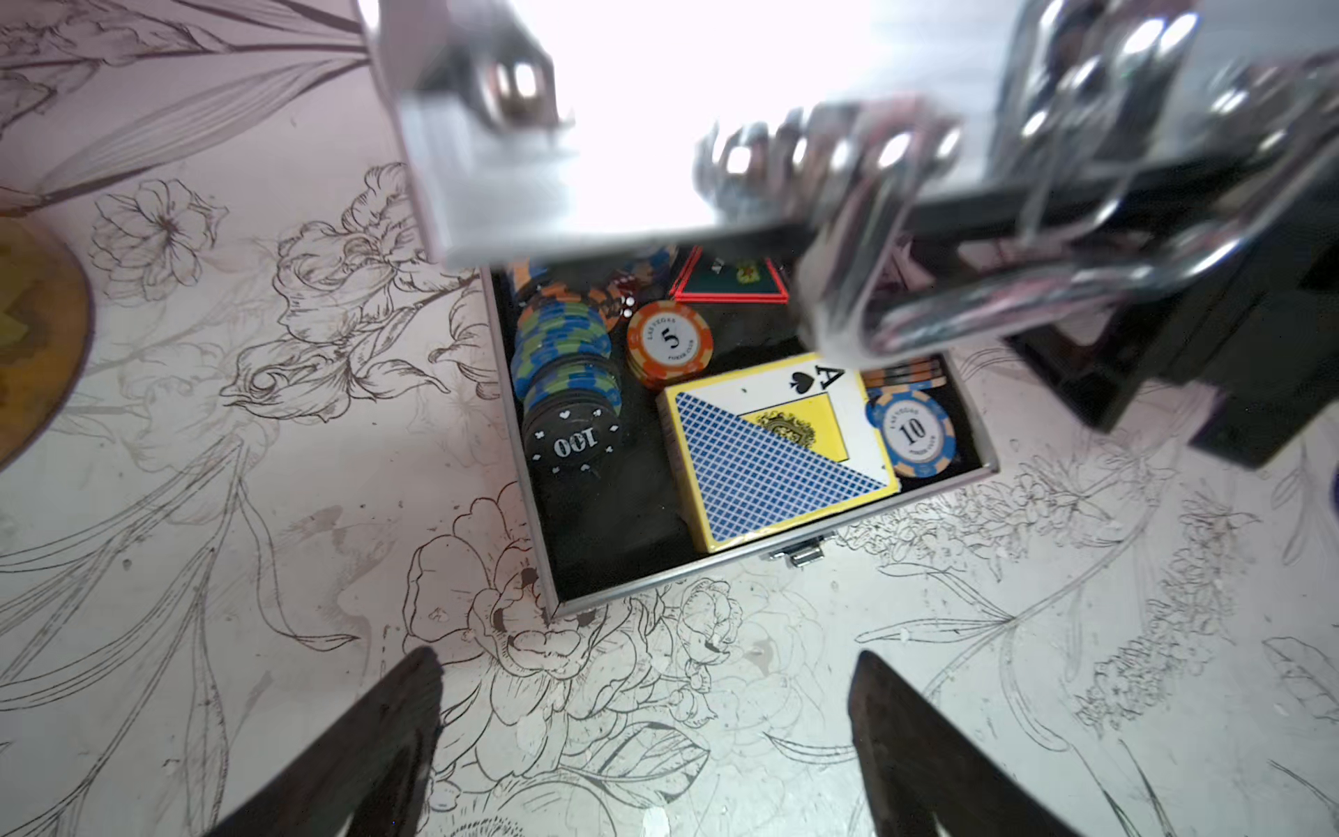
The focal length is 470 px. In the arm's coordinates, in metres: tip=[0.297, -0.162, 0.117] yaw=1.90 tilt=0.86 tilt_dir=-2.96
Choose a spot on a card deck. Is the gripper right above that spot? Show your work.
Card deck: pixel (768, 448)
Where the gripper would land: (607, 643)
Error right in the image ≈ 0.062 m
Error up in the image ≈ 0.070 m
Image right, in the arm's axes = (cos(yaw), sin(yaw)) = (cos(1.90), sin(1.90)) = (-0.323, 0.946)
Image up, in the arm's axes = (-sin(yaw), cos(yaw)) = (-0.946, -0.323)
Move = error right × image right + error up × image up = 0.062 × (-0.323, 0.946) + 0.070 × (-0.946, -0.323) = (-0.086, 0.036) m
Target = tip + move = (0.297, -0.162) + (-0.086, 0.036) = (0.211, -0.126) m
Length of the move = √((-0.086)² + 0.036²) = 0.093 m
Lined up (within 0.02 m)? 0.093 ≥ 0.02, so no
